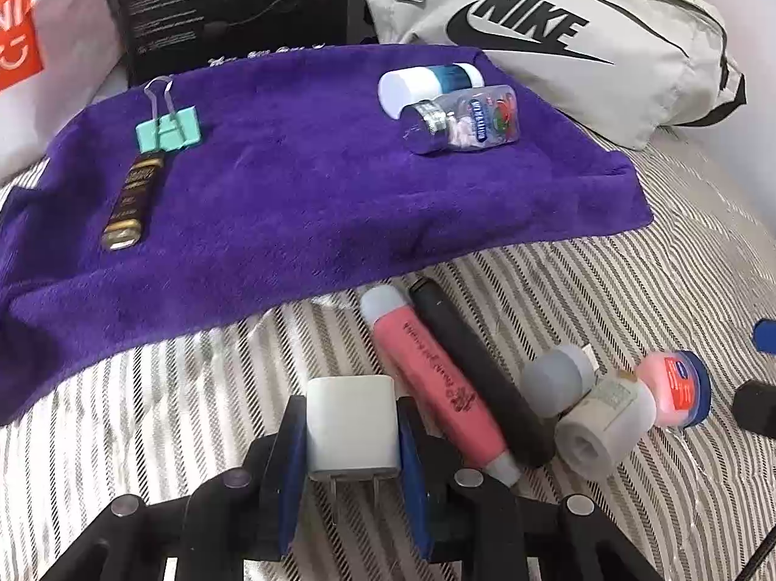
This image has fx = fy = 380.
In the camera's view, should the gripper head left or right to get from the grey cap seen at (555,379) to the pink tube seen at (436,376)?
left
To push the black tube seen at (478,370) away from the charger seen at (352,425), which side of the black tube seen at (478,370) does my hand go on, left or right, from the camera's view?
left
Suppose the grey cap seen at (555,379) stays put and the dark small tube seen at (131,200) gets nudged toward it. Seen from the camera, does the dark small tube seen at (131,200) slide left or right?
right
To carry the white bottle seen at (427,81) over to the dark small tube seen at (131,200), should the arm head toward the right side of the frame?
no
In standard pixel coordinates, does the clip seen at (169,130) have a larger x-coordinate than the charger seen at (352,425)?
no
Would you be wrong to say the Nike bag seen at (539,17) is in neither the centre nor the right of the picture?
yes
